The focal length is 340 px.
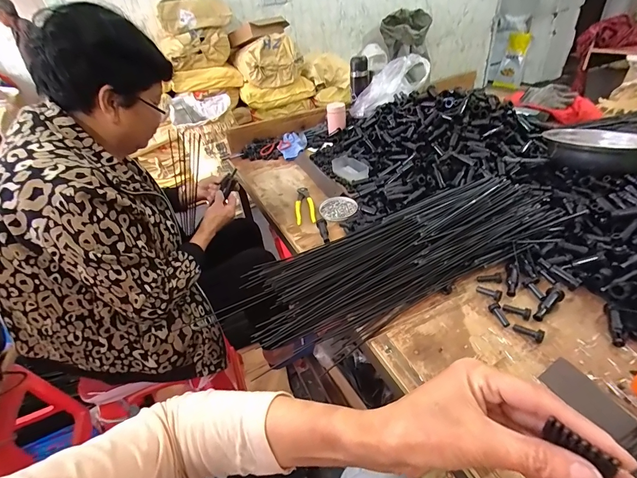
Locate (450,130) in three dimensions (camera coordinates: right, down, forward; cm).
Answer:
(33.5, -27.7, 85.8)

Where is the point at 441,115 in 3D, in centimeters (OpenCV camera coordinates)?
(32.2, -32.5, 88.4)

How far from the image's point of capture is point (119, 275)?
0.609 m

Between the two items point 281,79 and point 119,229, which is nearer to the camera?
point 119,229

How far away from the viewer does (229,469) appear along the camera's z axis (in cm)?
31.8

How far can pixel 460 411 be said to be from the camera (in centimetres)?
22.3

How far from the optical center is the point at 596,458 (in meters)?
0.188

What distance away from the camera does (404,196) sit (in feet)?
2.540

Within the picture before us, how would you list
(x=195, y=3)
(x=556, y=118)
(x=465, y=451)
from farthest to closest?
(x=195, y=3)
(x=556, y=118)
(x=465, y=451)

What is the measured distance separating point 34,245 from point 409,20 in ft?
8.528

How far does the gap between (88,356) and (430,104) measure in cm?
103.5

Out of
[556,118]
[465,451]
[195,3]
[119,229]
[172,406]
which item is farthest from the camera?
[195,3]

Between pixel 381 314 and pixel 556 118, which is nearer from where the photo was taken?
pixel 381 314

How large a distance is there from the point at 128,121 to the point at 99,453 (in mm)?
582

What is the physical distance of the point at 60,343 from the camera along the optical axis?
684 mm

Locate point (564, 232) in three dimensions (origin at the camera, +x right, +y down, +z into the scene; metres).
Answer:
(0.444, -0.012, 0.610)

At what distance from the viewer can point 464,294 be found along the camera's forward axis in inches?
22.28

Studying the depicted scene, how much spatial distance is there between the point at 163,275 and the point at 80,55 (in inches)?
16.50

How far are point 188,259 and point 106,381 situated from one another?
0.349m

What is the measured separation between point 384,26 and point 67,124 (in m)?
2.419

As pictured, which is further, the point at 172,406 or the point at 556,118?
the point at 556,118

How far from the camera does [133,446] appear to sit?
29.2 centimetres

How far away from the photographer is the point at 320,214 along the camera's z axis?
810 millimetres
